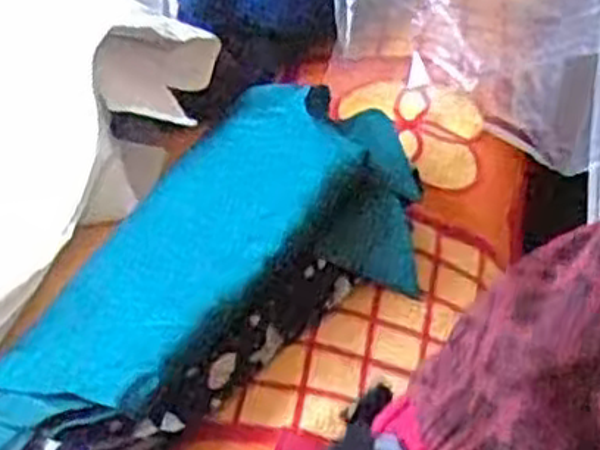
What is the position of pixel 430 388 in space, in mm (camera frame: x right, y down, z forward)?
(45, 56, 339)

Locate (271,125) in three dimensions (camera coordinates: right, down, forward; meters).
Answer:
(-0.019, -0.065, 0.647)

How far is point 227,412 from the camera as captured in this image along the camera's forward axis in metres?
0.536

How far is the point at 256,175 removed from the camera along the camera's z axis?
2.003 ft

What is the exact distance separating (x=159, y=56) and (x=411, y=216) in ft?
0.707

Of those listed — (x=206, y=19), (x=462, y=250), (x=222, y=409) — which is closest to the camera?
(x=222, y=409)

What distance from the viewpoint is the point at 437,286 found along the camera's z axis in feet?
1.999

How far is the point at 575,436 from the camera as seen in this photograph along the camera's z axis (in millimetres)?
310

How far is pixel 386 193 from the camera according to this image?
1.997 feet

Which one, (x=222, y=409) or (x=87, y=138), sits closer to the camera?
(x=222, y=409)

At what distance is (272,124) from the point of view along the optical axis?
0.649 metres

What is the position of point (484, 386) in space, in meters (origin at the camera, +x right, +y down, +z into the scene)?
(0.060, 0.052, 0.318)

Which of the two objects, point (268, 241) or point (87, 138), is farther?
point (87, 138)

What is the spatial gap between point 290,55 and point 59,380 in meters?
0.345

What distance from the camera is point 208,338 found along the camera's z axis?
0.529 m

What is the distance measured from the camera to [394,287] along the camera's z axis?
59.5 cm

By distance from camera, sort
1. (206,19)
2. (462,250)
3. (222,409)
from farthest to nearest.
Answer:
(206,19), (462,250), (222,409)

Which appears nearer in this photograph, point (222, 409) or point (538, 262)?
point (538, 262)

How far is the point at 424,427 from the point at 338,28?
0.480 metres

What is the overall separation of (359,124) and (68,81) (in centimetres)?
21.2

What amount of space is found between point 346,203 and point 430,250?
7.7 cm

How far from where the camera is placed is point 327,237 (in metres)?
0.576

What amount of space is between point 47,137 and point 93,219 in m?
0.065
